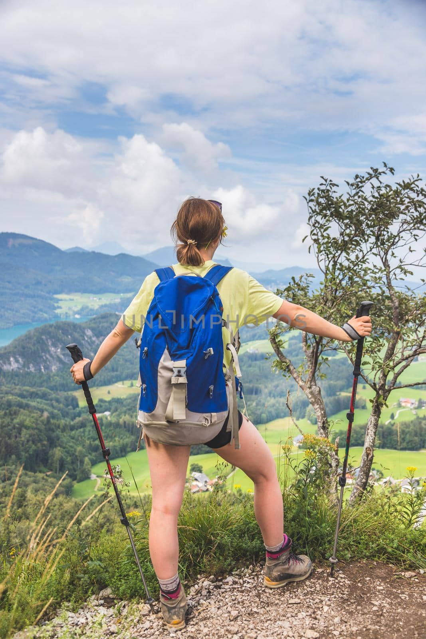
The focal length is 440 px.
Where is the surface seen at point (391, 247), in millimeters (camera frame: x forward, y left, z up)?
(6023, -2451, 990)

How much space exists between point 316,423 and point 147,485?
2.90 metres

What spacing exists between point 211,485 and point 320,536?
100 cm

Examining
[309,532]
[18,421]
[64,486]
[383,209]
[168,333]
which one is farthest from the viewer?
[18,421]

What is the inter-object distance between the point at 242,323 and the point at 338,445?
2.17 meters

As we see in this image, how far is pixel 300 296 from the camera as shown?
5.92m

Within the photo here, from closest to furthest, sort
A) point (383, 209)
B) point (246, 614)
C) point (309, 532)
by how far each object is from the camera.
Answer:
1. point (246, 614)
2. point (309, 532)
3. point (383, 209)

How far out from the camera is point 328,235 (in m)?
6.03

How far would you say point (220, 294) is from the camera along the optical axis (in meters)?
2.30

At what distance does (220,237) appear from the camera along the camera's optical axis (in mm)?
2426

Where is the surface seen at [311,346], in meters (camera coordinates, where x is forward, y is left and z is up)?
(5.96, -1.33, -0.37)

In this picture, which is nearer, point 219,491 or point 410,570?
point 410,570

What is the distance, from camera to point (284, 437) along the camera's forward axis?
367 centimetres

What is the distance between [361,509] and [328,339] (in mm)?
2831

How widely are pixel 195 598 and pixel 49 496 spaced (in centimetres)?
109

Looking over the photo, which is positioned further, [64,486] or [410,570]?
[64,486]

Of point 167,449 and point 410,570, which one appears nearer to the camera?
point 167,449

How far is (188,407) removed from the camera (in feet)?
6.86

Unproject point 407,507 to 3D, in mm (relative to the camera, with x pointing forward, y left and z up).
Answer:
(3230, -1429, -1384)

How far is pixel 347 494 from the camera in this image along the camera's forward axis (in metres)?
5.65

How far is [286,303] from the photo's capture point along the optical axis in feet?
7.86

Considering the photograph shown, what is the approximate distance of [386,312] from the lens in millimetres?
6258

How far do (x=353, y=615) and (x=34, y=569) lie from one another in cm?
203
